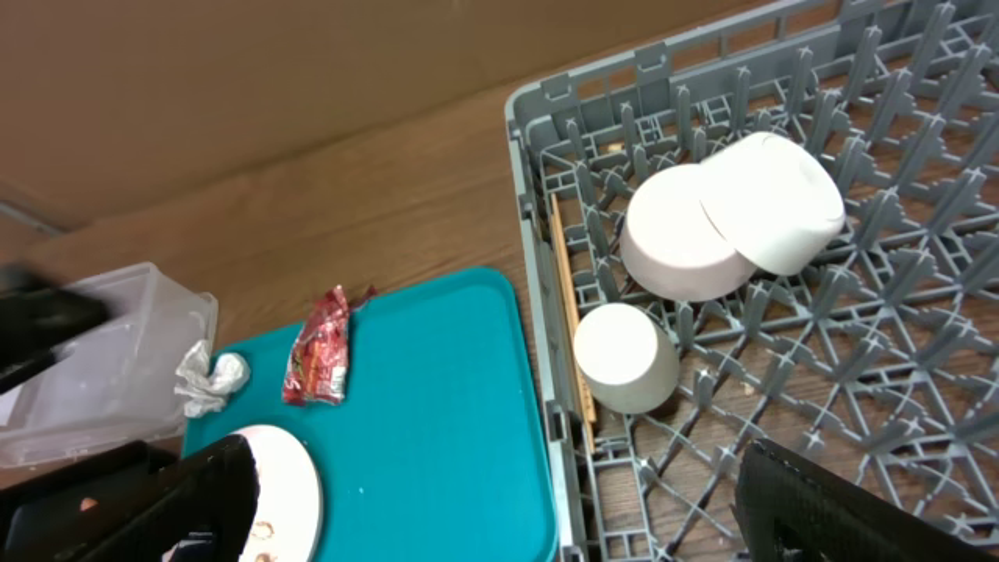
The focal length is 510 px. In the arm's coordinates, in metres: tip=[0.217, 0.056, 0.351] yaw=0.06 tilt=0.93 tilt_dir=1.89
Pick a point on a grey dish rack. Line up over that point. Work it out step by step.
Grey dish rack: at (840, 366)
Spot straight below the gripper: (638, 516)
Offset right in the picture ~ 0.160 m
Offset up in the picture ~ 0.101 m
Picture right, in the arm's axes = (cos(yaw), sin(yaw)) = (cos(0.06), sin(0.06)) = (0.998, 0.060)
Picture up, in the arm's axes = (-sin(yaw), cos(yaw)) = (-0.060, 0.998)
Move = offset right * picture right + offset up * picture up = 0.160 * (0.998, 0.060) + 0.101 * (-0.060, 0.998) = (0.154, 0.110) m
Target = tip + move = (0.217, 0.056) + (0.154, 0.110) = (0.371, 0.166) m
Length of the move = sqrt(0.154**2 + 0.110**2) = 0.189 m
Already lined up (within 0.02 m)? 0.189 >= 0.02, so no
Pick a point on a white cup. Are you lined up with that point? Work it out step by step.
White cup: at (622, 345)
Spot straight below the gripper: (638, 516)
Offset right in the picture ~ 0.009 m (as if seen from straight overhead; perspective puts the point's pixel left of the landing spot)
Offset up in the picture ~ 0.101 m
Picture right, in the arm's axes = (cos(yaw), sin(yaw)) = (cos(0.06), sin(0.06)) = (0.998, 0.060)
Picture up, in the arm's axes = (-sin(yaw), cos(yaw)) = (-0.060, 0.998)
Move = offset right * picture right + offset up * picture up = 0.009 * (0.998, 0.060) + 0.101 * (-0.060, 0.998) = (0.003, 0.101) m
Target = tip + move = (0.217, 0.056) + (0.003, 0.101) = (0.220, 0.157) m
Length of the move = sqrt(0.003**2 + 0.101**2) = 0.101 m
Lined up (within 0.02 m)? 0.101 >= 0.02, so no
